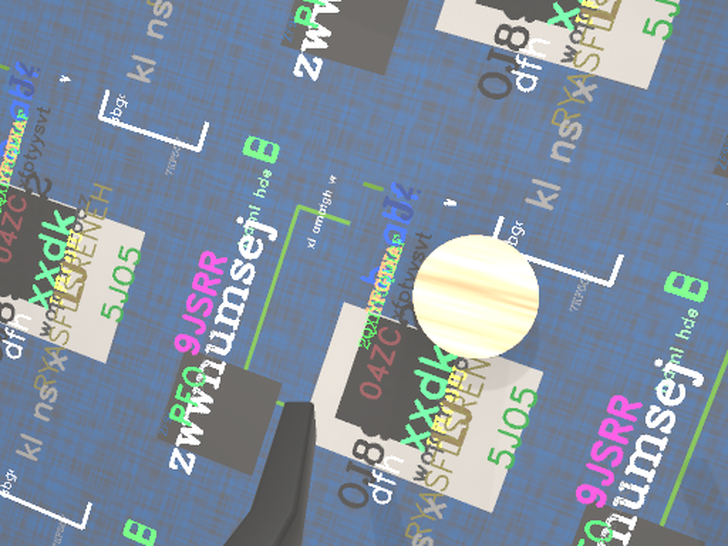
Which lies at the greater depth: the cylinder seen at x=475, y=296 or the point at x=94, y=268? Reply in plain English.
The point at x=94, y=268, I'd say.

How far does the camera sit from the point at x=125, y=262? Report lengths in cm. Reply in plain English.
Maybe 19.2 cm.

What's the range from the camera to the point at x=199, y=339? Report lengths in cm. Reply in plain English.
That's 18.9 cm.

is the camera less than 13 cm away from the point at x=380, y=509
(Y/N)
N

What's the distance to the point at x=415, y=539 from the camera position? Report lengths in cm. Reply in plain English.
Roughly 18.1 cm from the viewpoint.

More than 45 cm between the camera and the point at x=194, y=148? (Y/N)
N

